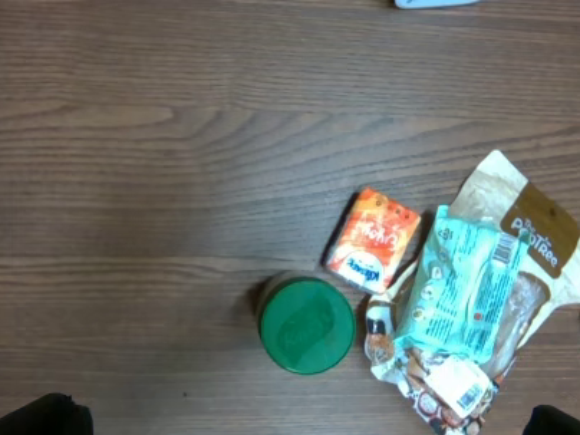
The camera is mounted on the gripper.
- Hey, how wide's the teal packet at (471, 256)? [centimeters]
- 7.2 centimeters.
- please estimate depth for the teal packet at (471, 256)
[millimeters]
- 373 millimeters.
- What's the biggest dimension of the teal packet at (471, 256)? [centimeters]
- 10.8 centimeters.
